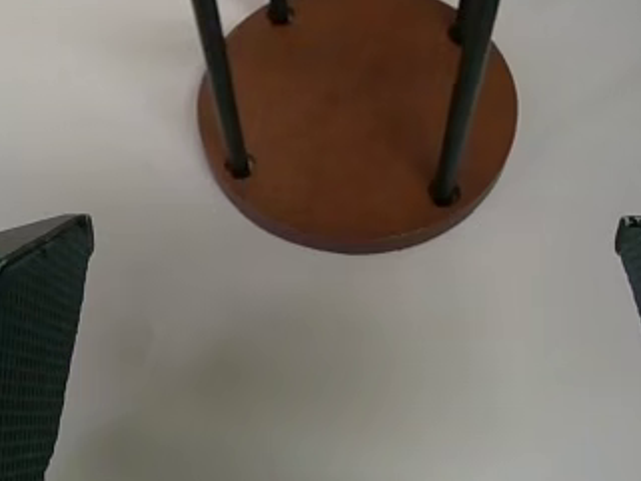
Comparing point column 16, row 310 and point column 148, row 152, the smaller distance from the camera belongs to point column 16, row 310.
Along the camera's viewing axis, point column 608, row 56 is 27.3 centimeters out.
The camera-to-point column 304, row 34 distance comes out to 27.1 centimeters.
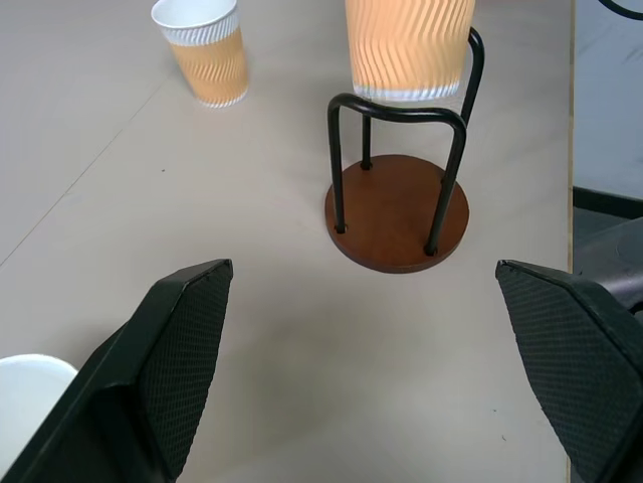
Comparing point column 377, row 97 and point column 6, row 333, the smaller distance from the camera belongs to point column 377, row 97.
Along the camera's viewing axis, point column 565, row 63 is 37.7 centimeters out.
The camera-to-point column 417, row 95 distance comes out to 19.1 centimeters.
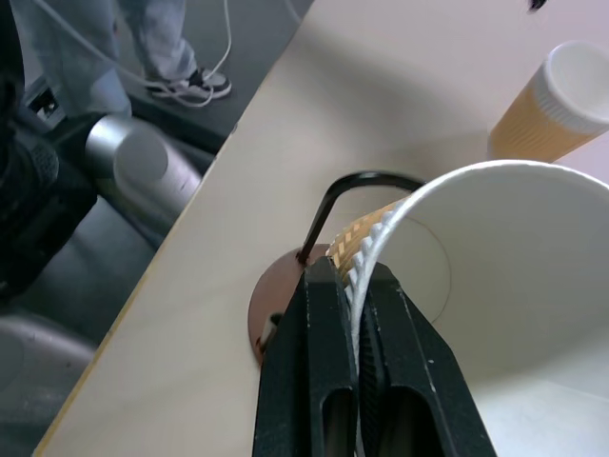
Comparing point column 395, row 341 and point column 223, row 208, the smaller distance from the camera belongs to point column 395, row 341.
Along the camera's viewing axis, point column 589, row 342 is 10.7 centimeters out.
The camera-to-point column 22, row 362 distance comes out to 35.1 centimeters.
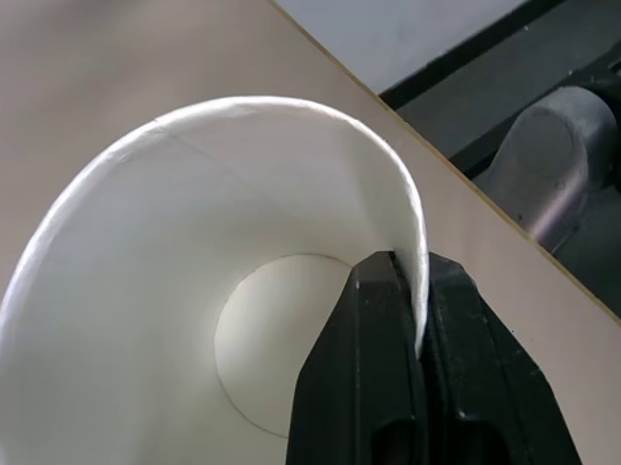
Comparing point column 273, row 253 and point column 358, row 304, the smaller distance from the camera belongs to point column 358, row 304.
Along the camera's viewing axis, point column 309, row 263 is 13.6 centimeters out.
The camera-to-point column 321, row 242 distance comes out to 12.8 centimeters.
